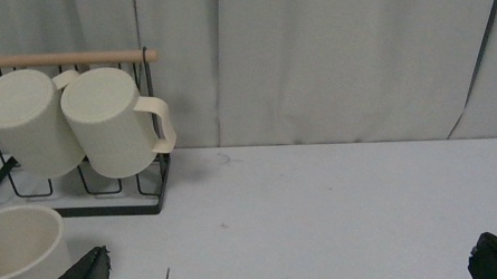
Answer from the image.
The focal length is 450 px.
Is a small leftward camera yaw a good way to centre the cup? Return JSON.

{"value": "yes"}

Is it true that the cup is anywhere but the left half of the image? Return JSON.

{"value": "no"}

